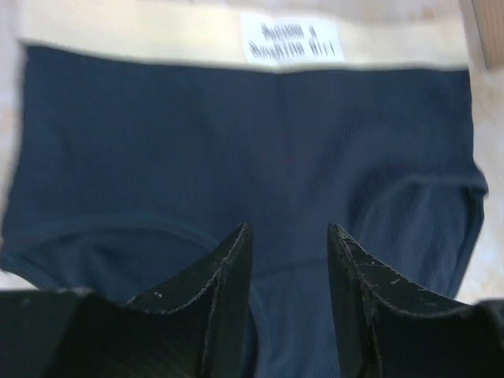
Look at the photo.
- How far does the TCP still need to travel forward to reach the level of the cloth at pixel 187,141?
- 6.0 cm
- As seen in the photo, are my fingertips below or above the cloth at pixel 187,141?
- Below
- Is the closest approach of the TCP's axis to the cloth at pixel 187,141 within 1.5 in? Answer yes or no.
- No
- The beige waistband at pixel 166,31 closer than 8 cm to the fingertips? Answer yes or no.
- No
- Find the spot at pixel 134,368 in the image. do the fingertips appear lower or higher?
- Higher
